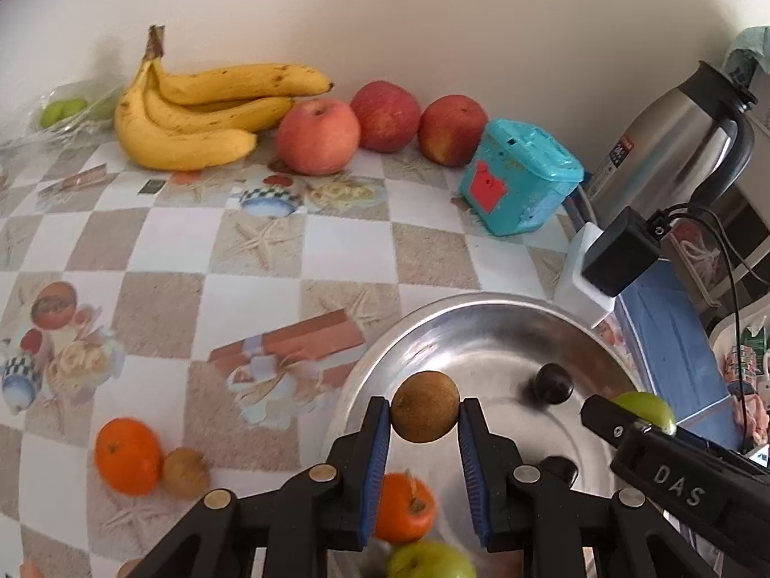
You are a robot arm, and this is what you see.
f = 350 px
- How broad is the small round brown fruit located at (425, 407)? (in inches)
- 0.9 inches
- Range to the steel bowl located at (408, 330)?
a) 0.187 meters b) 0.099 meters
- a
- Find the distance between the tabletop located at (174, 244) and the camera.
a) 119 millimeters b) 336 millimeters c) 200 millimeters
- c
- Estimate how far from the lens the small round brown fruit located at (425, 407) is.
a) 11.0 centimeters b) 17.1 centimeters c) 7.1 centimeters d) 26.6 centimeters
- a
